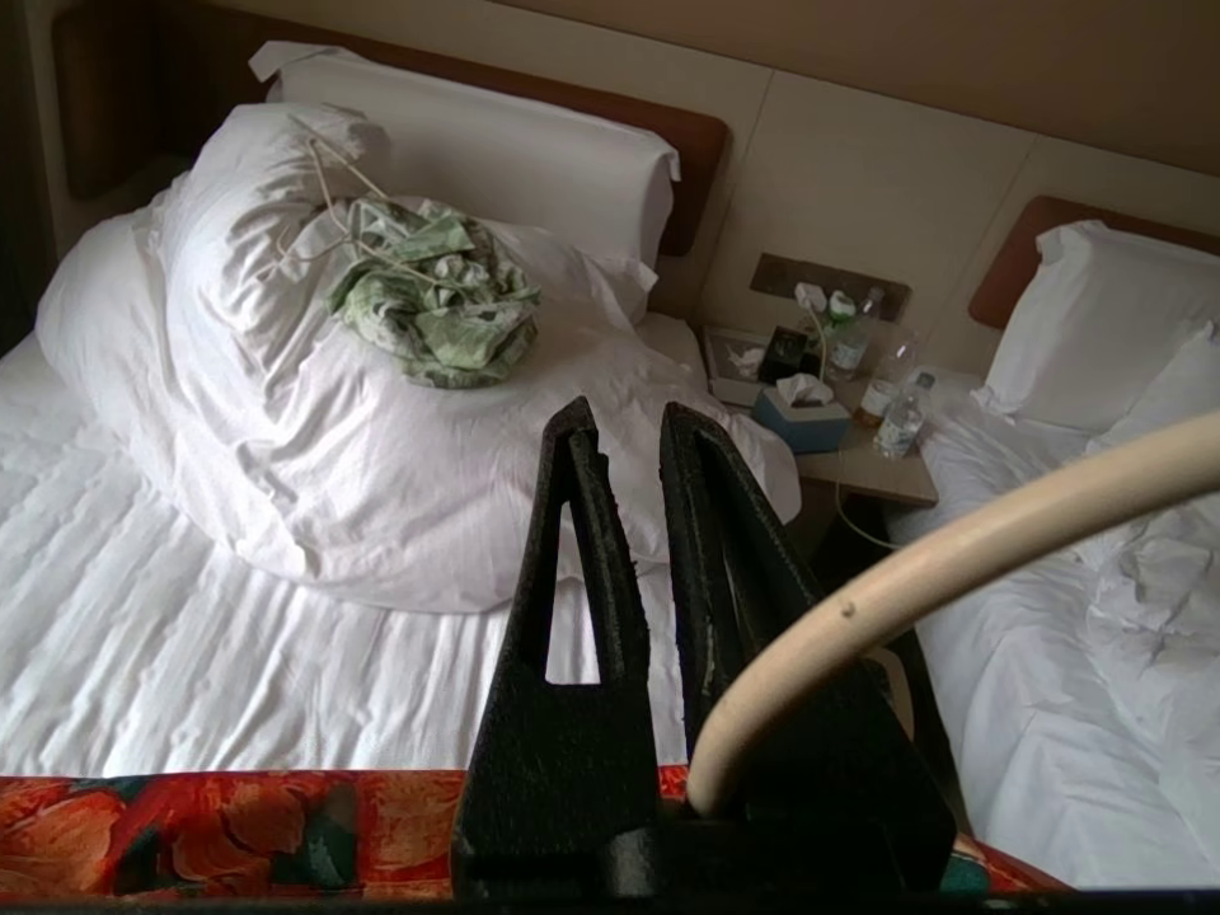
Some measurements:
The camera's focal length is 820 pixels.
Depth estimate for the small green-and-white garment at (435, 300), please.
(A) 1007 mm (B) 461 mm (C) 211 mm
(A)
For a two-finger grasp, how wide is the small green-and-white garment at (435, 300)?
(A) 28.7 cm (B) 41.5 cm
(A)
